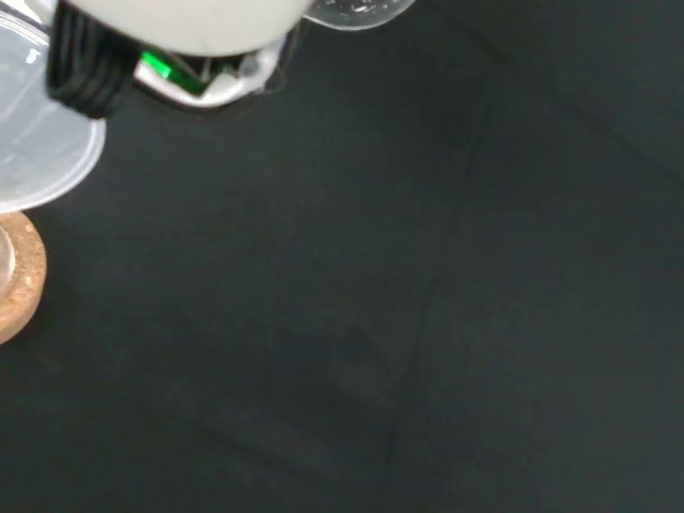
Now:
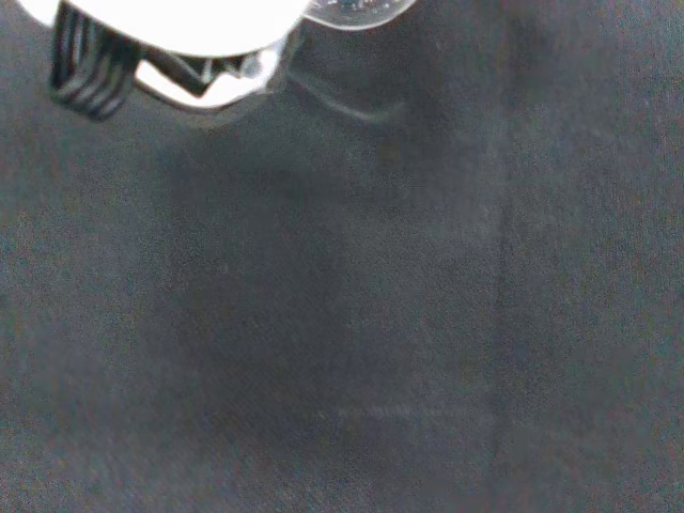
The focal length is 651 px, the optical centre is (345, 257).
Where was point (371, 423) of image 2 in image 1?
[354, 473]
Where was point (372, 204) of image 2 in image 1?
[366, 399]
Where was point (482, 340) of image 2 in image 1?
[391, 453]
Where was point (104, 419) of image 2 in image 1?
[282, 455]
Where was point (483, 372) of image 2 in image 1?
[389, 464]
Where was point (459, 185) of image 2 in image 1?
[394, 397]
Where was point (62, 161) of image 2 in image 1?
[277, 367]
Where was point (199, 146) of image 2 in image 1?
[317, 368]
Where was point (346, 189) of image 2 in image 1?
[360, 392]
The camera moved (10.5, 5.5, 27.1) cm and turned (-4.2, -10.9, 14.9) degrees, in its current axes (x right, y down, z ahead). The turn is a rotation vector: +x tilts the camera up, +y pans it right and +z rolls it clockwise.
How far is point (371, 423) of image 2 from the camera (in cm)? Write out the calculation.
Same point in image 1: (354, 473)
Lens distortion: small
Without the rotation = (354, 473) rotated by (4.2, 10.9, -14.9) degrees = (527, 401)
Parallax in x = 527 - 371 = 156 px
Pixels from centre = 527 - 345 = 182 px
Depth = (focal length × move right - pixels from centre × move ahead) / parallax = (651 × 10.5 - 182 × 27.1) / 156 = (6835.5 - 4932.2) / 156 = 1903.3 / 156 = 12.2 cm
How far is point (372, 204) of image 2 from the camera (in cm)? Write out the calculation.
Same point in image 1: (366, 399)
Lens distortion: small
Without the rotation = (366, 399) rotated by (4.2, 10.9, -14.9) degrees = (521, 327)
Parallax in x = 521 - 372 = 149 px
Pixels from centre = 521 - 345 = 176 px
Depth = (focal length × move right - pixels from centre × move ahead) / parallax = (651 × 10.5 - 176 × 27.1) / 149 = (6835.5 - 4769.6) / 149 = 2065.9 / 149 = 13.9 cm
